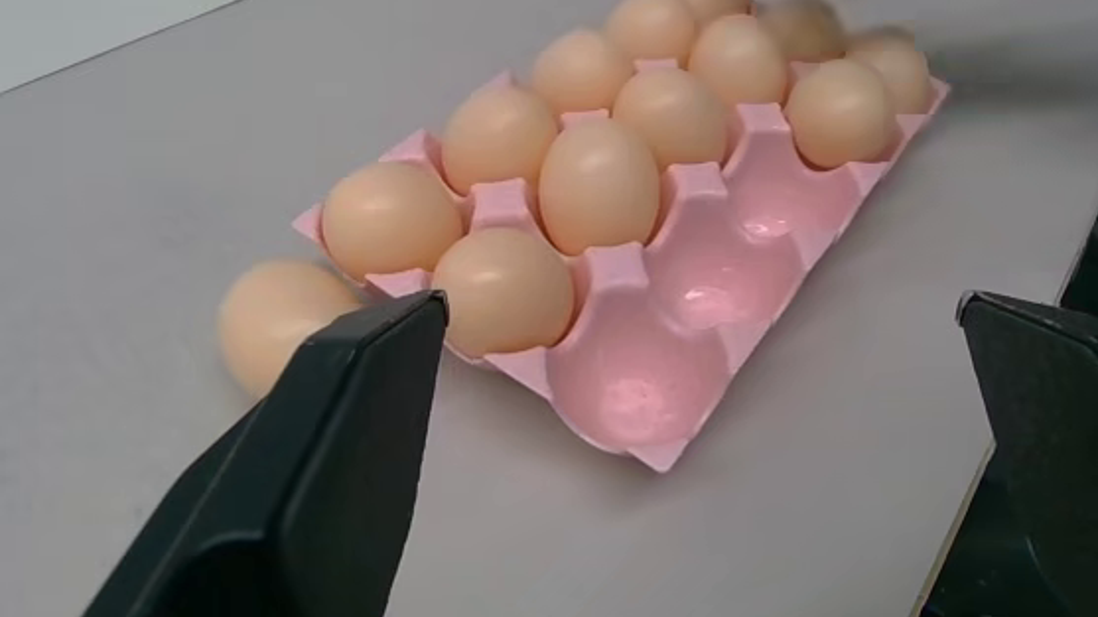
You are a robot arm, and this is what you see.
Operator: Is the breadth of the egg near (391, 217) smaller than 1.7 cm?
Robot: No.
Operator: distance from camera to the egg near (391, 217)? In centimeters, please.
Robot: Around 22.0 cm.
